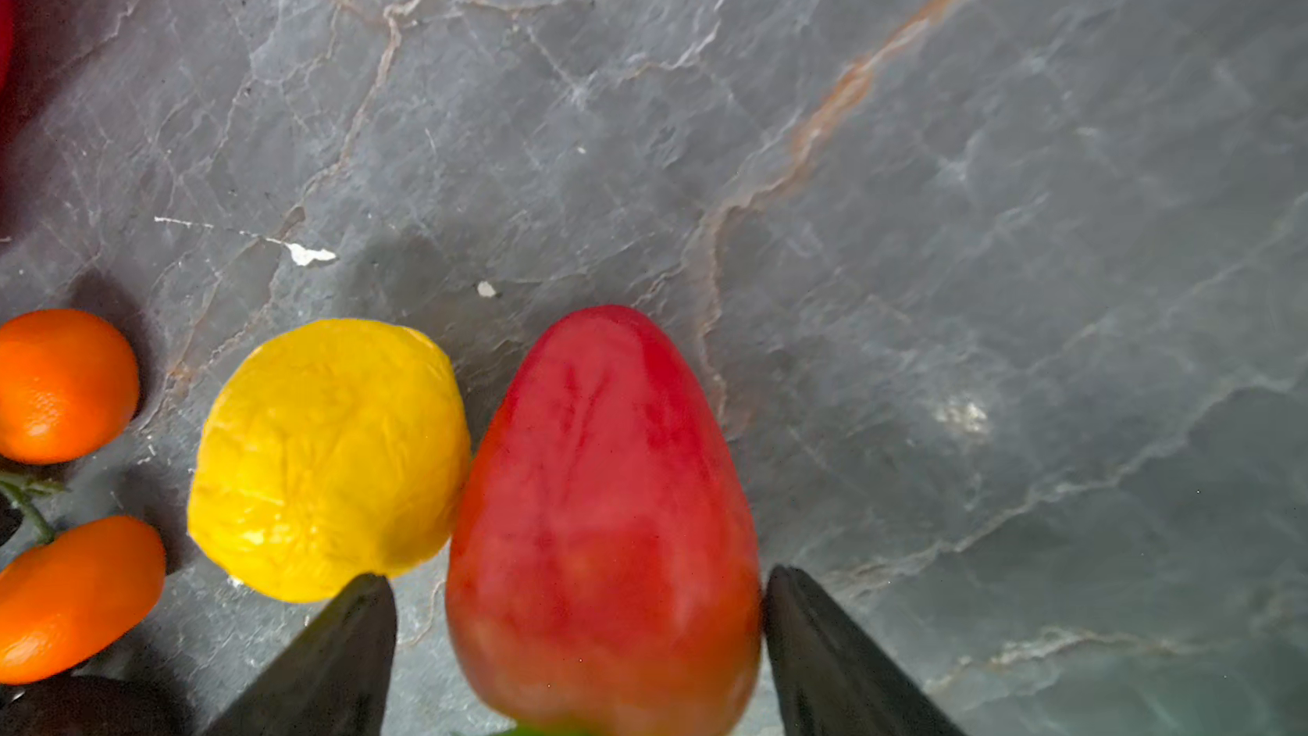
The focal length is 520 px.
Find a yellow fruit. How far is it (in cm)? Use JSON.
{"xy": [331, 470], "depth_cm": 9.8}
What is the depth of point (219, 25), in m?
0.148
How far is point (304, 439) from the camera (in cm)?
9.9
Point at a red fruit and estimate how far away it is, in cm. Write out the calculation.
Position in the image: (602, 555)
Edges: (459, 510), (755, 541)
Size in the image = √((755 − 459)² + (541 − 510)²) = 298 px
True size ≈ 5.2 cm
Depth = focal length × true size ÷ size in the image = 520 × 5.2 ÷ 298 = 9.1 cm
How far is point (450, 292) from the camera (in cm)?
13.6
